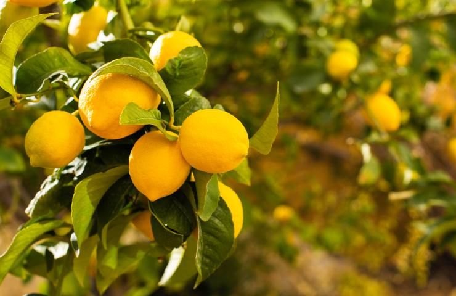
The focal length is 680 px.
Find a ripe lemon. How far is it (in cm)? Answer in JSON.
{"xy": [113, 103], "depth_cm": 57.9}
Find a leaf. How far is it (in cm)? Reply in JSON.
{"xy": [214, 242], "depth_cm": 61.6}
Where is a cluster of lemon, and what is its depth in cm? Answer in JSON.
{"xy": [153, 148], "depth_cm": 58.5}
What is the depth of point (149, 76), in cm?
56.5
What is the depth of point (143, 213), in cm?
69.2
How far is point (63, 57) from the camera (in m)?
0.644
